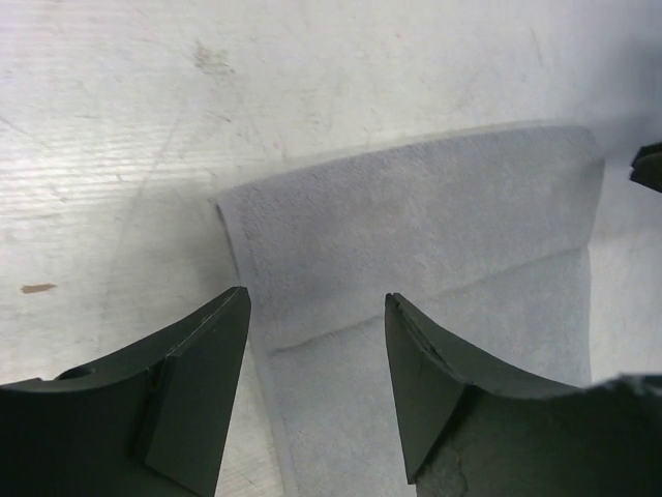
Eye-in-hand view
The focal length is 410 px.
**Question:** Current distance from fingertips to the grey towel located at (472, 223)? A rough figure will do.
**Answer:** About 16 cm

